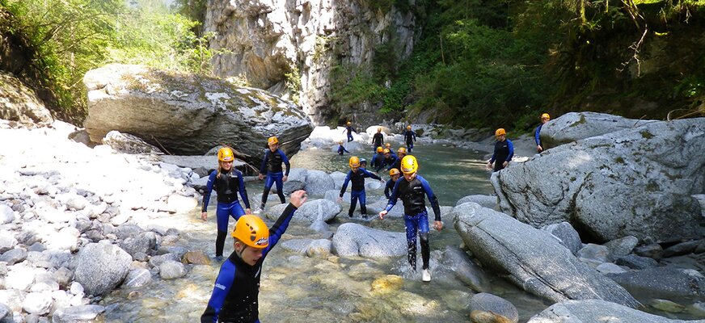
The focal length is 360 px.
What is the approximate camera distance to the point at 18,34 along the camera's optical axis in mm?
14648

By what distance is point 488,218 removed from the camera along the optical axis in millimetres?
5902

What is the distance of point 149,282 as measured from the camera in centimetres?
523

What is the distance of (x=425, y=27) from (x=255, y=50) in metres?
19.7

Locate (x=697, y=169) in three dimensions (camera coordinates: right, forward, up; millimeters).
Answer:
(6867, 7137, -169)

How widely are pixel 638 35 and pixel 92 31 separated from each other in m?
23.4

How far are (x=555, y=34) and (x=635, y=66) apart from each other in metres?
6.72

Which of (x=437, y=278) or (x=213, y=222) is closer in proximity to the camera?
(x=437, y=278)

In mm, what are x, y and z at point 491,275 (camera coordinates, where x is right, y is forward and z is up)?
(2242, 5762, -1839)

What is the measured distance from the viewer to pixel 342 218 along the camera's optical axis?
9.42 meters

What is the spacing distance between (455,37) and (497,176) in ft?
74.6

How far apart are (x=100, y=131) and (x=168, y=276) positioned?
33.5 feet

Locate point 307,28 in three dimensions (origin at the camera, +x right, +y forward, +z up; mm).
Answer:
(-4848, 38719, 14369)

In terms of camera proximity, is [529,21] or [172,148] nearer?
[172,148]

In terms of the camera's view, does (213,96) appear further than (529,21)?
No

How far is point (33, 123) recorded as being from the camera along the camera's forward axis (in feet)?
45.2

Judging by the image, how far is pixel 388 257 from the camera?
665cm

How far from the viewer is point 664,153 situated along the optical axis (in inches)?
279

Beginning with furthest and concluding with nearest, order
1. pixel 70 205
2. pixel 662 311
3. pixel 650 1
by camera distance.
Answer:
pixel 650 1 → pixel 70 205 → pixel 662 311

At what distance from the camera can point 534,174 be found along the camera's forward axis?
24.8 feet

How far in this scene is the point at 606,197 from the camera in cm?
675

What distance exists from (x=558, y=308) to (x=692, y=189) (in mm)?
5625

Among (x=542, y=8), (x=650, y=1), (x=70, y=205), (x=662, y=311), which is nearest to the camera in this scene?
(x=662, y=311)
